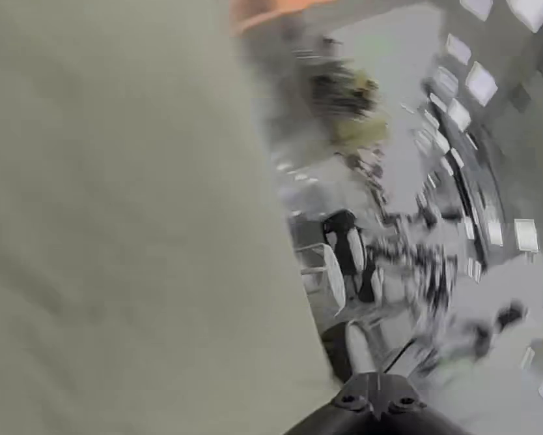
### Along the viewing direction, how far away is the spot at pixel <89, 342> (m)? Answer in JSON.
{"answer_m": 0.320}

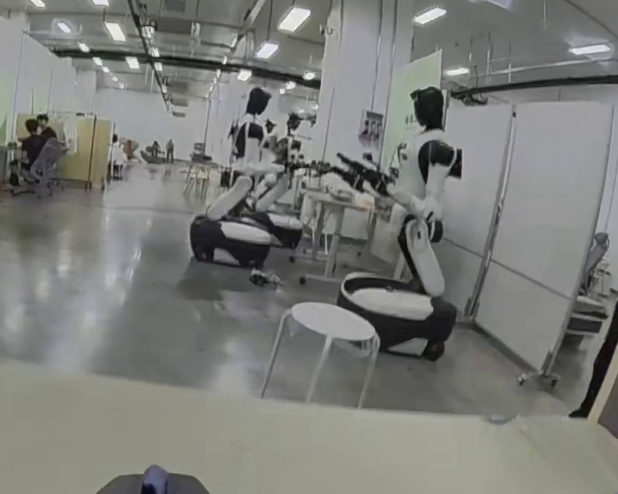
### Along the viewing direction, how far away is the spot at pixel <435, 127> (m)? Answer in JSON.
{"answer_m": 2.537}

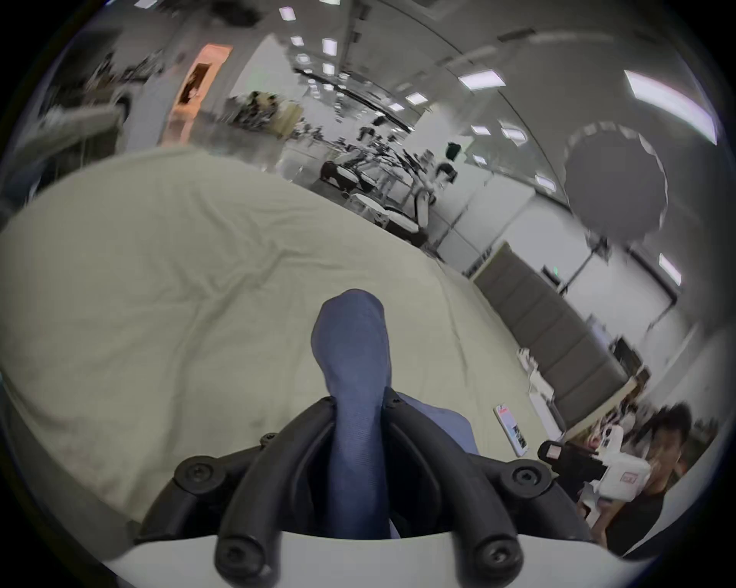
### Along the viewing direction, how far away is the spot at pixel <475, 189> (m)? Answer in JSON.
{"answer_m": 3.153}

